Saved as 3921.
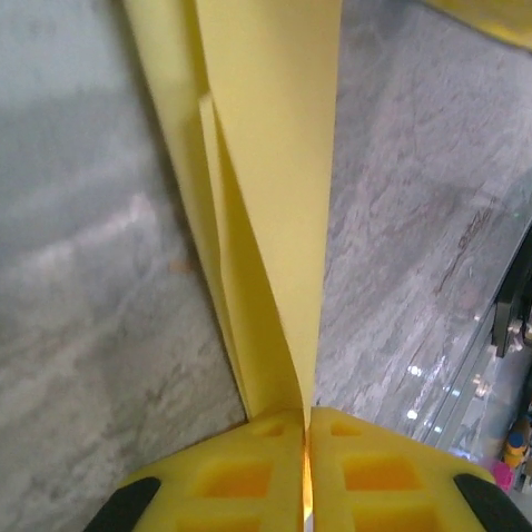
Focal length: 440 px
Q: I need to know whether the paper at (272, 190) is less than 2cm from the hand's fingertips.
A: No
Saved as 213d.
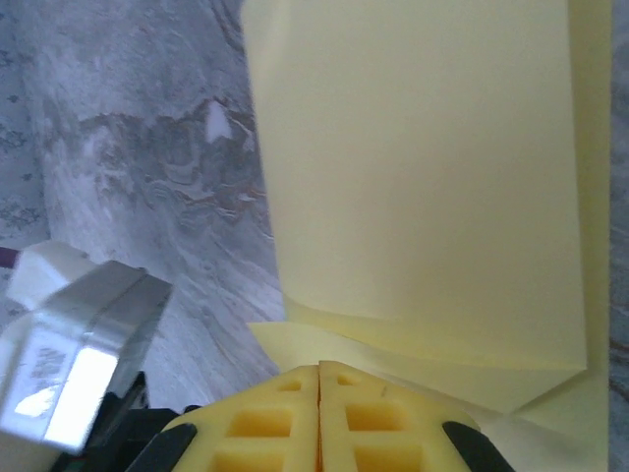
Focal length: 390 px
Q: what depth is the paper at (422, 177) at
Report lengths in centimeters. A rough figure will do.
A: 10cm
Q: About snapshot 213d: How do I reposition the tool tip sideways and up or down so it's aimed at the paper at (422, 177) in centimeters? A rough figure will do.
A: 3cm to the right / 4cm up
